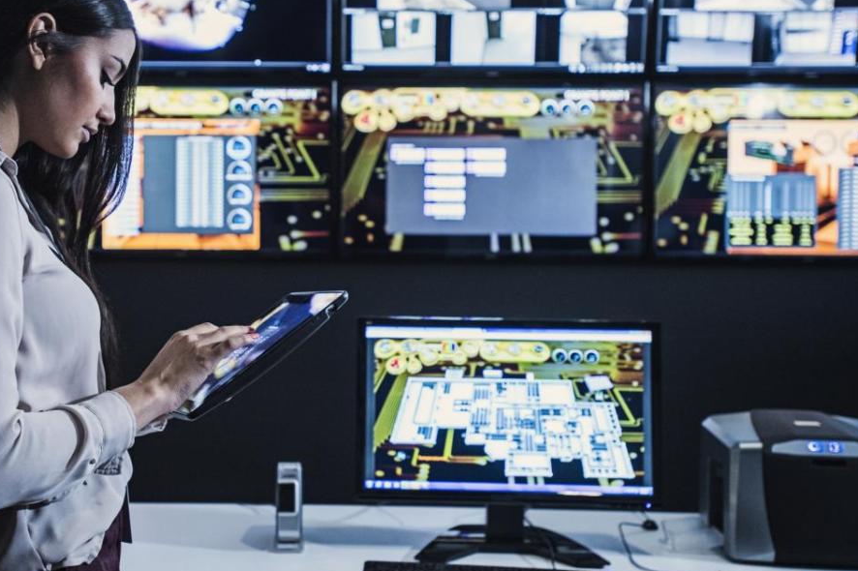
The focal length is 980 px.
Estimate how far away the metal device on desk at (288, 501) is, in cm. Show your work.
Endpoints: (288, 462), (288, 550)
Actual size ≈ 18.9 cm
Size in the image = 550 − 462 = 88 px
Distance = focal length × actual size ÷ size in the image = 980 × 18.9 ÷ 88 = 210.5 cm
